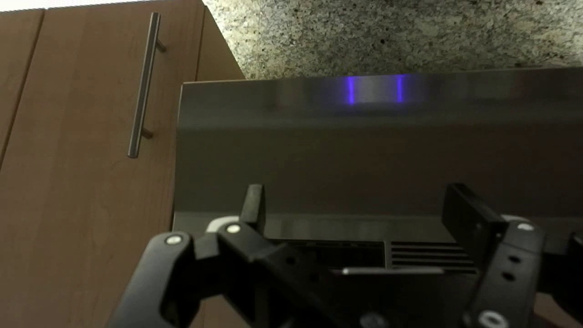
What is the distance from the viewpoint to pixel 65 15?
1.650 ft

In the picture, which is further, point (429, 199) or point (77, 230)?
point (77, 230)

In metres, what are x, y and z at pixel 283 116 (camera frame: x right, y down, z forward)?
(-0.008, -0.039, 0.267)

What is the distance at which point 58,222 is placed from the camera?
0.413 meters

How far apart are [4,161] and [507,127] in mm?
581

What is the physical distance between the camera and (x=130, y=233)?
39.6 centimetres

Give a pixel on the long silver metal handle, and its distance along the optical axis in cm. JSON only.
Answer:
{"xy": [145, 86], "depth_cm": 42.4}

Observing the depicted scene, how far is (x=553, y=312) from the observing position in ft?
1.075

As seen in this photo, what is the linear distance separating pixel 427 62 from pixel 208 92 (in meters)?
0.613

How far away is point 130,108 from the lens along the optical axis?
17.43 inches

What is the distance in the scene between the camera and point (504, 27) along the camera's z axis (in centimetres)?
72.8

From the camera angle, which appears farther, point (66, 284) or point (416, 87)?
point (66, 284)

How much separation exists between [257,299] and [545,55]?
855mm

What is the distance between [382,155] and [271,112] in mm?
102

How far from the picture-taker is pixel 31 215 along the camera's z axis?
421 mm

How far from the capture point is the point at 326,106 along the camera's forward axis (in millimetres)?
260

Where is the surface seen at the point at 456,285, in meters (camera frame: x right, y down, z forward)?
(0.044, 0.033, 0.092)

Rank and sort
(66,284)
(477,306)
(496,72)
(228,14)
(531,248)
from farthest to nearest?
(228,14)
(66,284)
(496,72)
(531,248)
(477,306)
